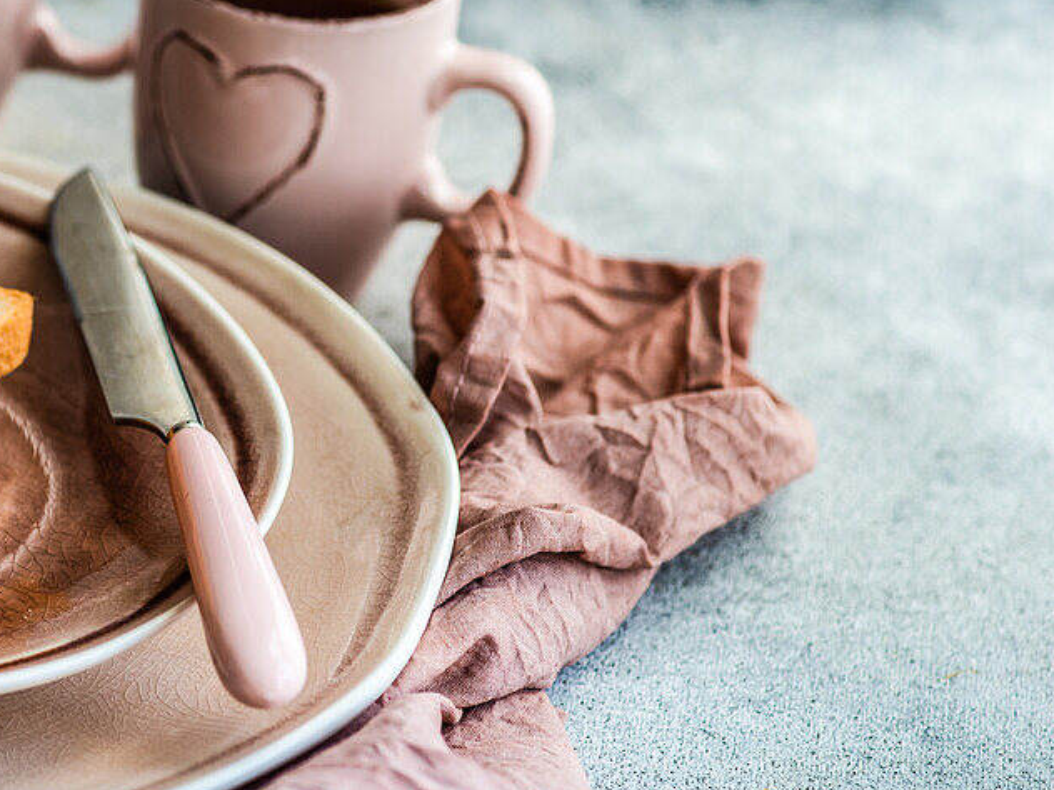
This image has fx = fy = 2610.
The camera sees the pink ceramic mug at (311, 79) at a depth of 81 cm.
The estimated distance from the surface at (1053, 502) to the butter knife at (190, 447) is 31 cm.
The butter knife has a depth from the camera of 66 cm.
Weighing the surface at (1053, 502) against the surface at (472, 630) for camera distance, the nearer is the surface at (472, 630).
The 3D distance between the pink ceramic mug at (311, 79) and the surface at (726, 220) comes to 24 cm.
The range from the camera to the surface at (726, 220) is 98 cm.
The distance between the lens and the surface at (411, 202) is 85 cm.
